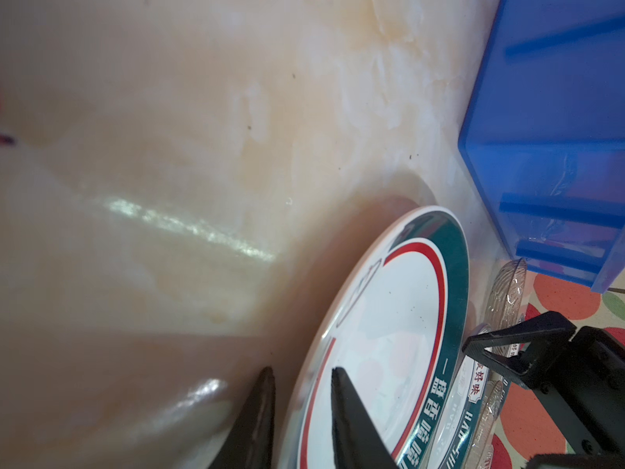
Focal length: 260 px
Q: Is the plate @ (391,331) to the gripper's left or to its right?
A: From what I can see, right.
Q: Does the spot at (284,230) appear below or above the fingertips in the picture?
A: In the picture, the spot at (284,230) is above the fingertips.
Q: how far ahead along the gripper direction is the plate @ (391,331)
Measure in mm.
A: The plate @ (391,331): 47 millimeters.
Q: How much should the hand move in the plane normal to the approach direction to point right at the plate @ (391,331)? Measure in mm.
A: It's 51 millimeters right and 27 millimeters down.
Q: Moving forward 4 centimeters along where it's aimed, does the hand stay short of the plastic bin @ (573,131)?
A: yes
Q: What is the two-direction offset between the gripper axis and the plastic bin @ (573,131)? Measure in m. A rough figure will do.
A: You'd move 0.14 meters right and 0.07 meters up.
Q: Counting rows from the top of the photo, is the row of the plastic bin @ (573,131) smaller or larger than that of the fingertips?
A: The row number is smaller for the plastic bin @ (573,131).
